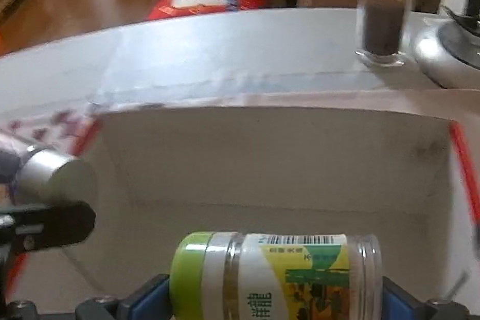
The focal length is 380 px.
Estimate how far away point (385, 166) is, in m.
0.289
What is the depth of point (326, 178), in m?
0.307
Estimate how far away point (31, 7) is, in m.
2.550
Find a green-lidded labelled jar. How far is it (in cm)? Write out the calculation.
Pixel: (235, 285)
Opposite edges: (170, 283), (381, 288)
Apparent size = √((381 - 170)² + (288 - 283)²) = 211 px
True size ≈ 7.0 cm
Depth = focal length × true size / apparent size = 380 × 7.0 / 211 = 12.6 cm
